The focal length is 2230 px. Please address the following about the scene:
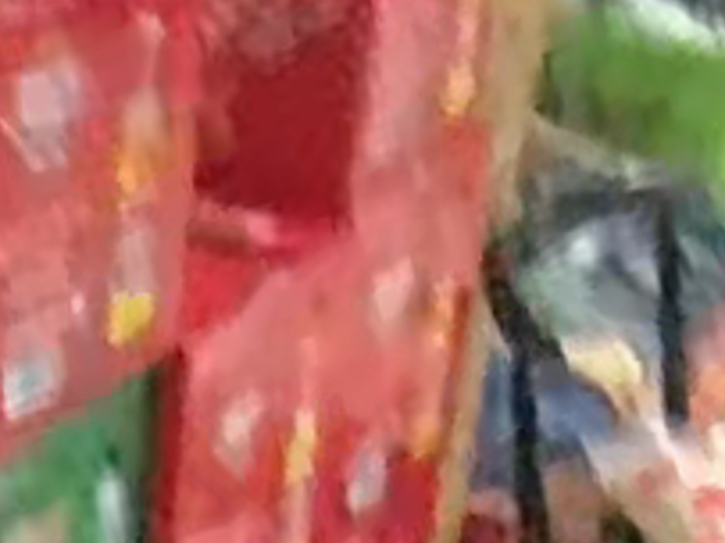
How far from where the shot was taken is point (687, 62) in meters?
2.205

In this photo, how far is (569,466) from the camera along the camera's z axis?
1922 mm

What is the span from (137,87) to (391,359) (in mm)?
453

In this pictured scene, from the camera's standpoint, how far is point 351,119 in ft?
4.588

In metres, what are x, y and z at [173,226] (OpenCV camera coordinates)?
(-0.103, -0.024, 1.214)

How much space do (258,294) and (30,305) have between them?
0.866 feet

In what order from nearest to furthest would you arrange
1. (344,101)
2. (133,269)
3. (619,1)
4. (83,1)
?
1. (83,1)
2. (133,269)
3. (344,101)
4. (619,1)

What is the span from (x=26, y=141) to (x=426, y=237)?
0.502 metres

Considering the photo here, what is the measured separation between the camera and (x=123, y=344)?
1204mm

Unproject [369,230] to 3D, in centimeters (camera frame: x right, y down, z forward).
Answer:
(0.4, -2.6, 144.4)

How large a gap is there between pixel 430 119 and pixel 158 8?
396 mm

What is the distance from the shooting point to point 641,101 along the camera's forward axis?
2.238 meters

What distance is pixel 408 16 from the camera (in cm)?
142.6

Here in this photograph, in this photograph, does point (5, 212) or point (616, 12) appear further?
point (616, 12)

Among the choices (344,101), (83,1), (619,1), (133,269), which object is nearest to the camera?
(83,1)

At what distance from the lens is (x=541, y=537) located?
5.793 feet

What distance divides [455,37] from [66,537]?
457 millimetres

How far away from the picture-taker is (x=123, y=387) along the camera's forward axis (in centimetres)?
123.2

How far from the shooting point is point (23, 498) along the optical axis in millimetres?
1167

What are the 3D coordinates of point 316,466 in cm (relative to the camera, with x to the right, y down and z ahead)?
(-3.1, 13.0, 148.3)

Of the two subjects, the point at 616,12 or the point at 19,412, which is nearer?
the point at 19,412

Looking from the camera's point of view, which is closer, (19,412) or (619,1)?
(19,412)

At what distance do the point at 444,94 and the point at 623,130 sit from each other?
30.61 inches
